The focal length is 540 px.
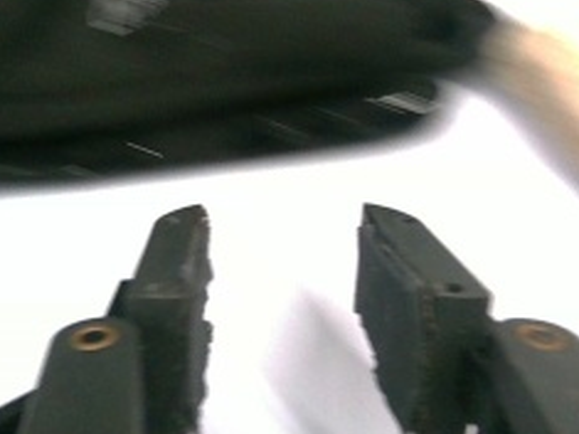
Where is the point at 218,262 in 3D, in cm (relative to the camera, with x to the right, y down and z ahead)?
(-1.8, 1.2, 13.5)

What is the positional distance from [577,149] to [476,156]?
2.4cm

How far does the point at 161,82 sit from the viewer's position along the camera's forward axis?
0.14m

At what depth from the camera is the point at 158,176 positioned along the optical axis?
149 millimetres

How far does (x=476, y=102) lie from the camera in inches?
6.37

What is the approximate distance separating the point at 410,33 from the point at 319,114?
3.3cm

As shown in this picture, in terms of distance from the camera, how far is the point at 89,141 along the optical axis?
0.14 meters

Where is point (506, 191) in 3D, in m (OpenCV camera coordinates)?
(0.056, -0.007, 0.146)

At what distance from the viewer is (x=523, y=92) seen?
155mm

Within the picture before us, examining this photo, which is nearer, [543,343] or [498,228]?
[543,343]

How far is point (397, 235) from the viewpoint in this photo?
9.0 cm

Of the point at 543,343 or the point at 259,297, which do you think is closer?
the point at 543,343

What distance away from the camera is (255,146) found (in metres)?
0.15

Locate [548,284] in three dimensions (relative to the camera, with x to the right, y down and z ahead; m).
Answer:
(0.061, 0.016, 0.133)

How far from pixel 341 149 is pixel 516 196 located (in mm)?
47

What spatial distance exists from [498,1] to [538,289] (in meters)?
0.10

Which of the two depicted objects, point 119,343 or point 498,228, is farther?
point 498,228

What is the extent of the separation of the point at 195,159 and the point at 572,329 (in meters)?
0.10

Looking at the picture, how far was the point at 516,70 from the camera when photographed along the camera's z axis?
154mm

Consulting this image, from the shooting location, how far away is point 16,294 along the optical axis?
0.429 feet

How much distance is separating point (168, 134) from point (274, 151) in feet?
0.10
